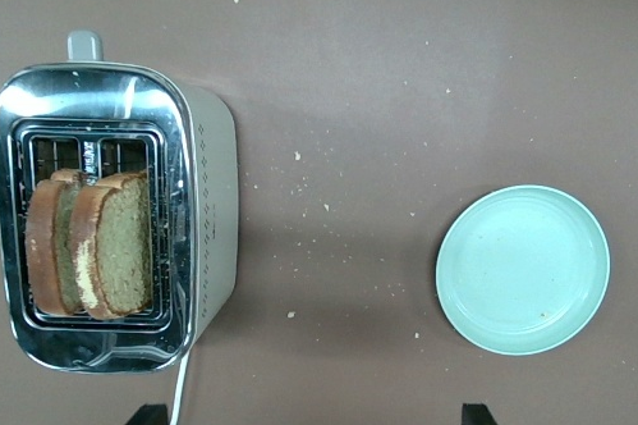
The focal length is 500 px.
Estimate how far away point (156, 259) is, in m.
0.389
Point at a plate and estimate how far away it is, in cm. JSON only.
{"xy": [524, 260], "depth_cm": 57.5}
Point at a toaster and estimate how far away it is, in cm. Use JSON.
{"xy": [101, 118], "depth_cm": 36.9}
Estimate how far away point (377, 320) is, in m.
0.589
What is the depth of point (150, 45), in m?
0.533
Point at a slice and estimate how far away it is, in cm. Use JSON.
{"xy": [111, 209], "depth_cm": 34.6}
